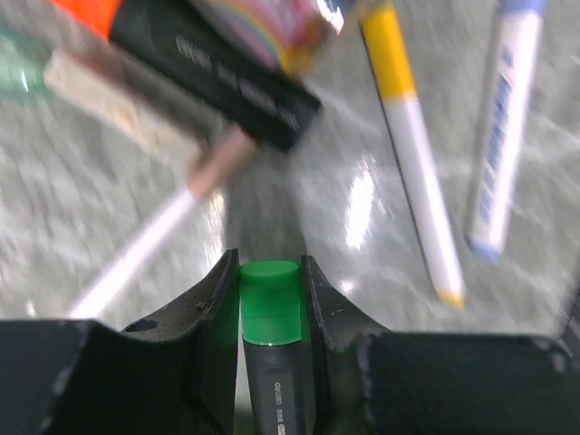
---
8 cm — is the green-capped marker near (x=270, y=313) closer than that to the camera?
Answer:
No.
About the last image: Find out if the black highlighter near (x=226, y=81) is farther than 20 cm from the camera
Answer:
No.
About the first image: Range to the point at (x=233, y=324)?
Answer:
The camera depth at the point at (x=233, y=324) is 11.1 cm.
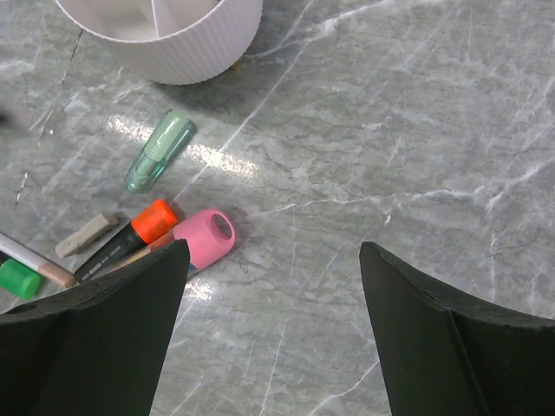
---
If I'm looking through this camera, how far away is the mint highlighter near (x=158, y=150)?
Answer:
As far as I can tell, the mint highlighter near (x=158, y=150) is 30.5 cm from the camera.
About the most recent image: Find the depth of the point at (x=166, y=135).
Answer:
Relative to the camera, the point at (x=166, y=135) sits at a depth of 30.5 cm.
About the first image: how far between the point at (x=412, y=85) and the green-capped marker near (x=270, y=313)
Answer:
A string stretched from the point at (x=412, y=85) to the green-capped marker near (x=270, y=313) would measure 9.7 cm.
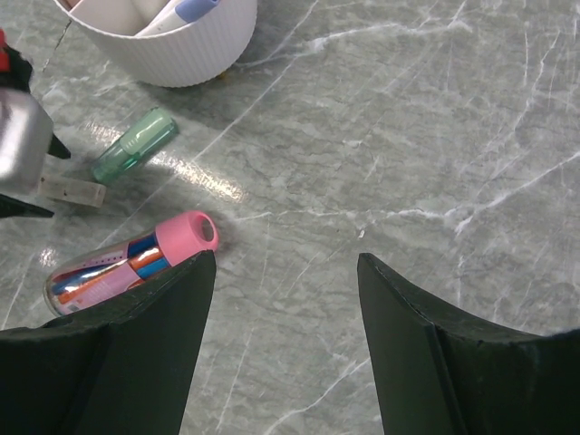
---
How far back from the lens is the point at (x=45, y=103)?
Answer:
Seen from the camera, the point at (x=45, y=103) lies at a depth of 33.2 cm.
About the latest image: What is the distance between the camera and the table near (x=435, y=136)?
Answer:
Looking through the camera, the table near (x=435, y=136) is about 32.9 cm away.
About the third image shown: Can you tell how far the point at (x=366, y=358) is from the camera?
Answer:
Seen from the camera, the point at (x=366, y=358) lies at a depth of 30.4 cm.
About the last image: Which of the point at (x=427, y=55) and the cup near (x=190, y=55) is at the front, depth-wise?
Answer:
Weighing the point at (x=427, y=55) against the cup near (x=190, y=55) for camera distance, the nearer is the cup near (x=190, y=55).
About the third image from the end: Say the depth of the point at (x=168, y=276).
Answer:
The camera depth at the point at (x=168, y=276) is 15.9 cm.
